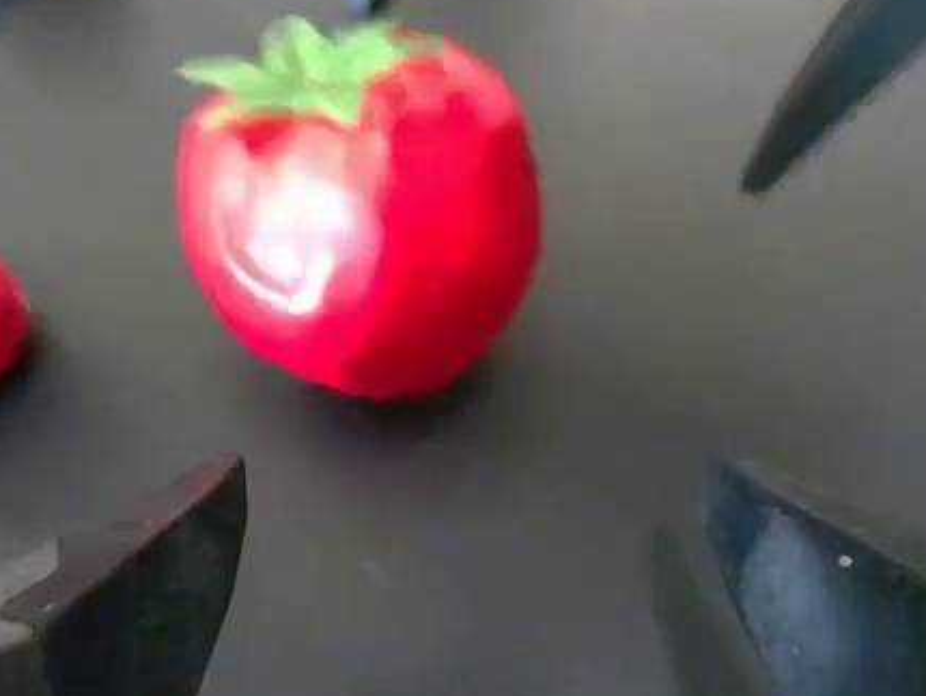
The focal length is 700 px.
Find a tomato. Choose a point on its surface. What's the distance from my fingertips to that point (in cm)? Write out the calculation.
Where the fingertips would meet: pixel (479, 485), depth ≈ 11.0 cm
Tomato: pixel (358, 182), depth ≈ 9.7 cm
Forward = object depth - fingertip depth = 9.7 - 11.0 = -1.3 cm
Right of the fingertips ≈ -1.8 cm
Down from the fingertips ≈ -4.4 cm
Total distance = sqrt(forward^2 + right^2 + down^2) = sqrt((-1.3)^2 + (-1.8)^2 + (-4.4)^2) = 4.9 cm
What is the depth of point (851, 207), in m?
0.18
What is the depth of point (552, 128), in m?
0.21
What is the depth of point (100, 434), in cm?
15.5
